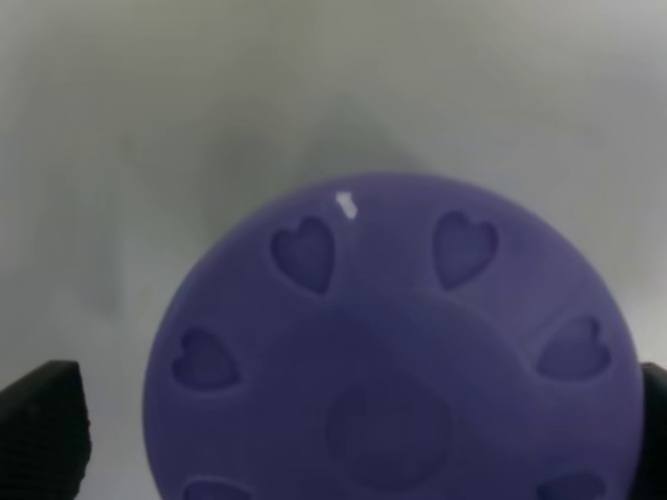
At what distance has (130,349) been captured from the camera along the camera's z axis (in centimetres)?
12.7

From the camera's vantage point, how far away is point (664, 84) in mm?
119

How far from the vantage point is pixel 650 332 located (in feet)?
0.41

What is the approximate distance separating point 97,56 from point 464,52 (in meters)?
0.07

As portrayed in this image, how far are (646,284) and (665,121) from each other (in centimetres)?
3.1

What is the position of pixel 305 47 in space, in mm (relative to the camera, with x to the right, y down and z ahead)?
(-5, -39, 118)

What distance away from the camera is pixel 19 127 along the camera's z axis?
4.75 inches

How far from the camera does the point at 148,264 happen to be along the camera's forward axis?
12.4 centimetres

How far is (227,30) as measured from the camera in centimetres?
11.8

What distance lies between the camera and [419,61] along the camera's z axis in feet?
0.39

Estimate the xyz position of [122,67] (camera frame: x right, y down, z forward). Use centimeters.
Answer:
(-3.9, -3.5, 11.9)

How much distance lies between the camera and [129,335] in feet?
0.41

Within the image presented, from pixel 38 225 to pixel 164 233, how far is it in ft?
0.08

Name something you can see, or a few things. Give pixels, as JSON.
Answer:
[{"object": "heart-embossed lid", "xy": [396, 344]}]
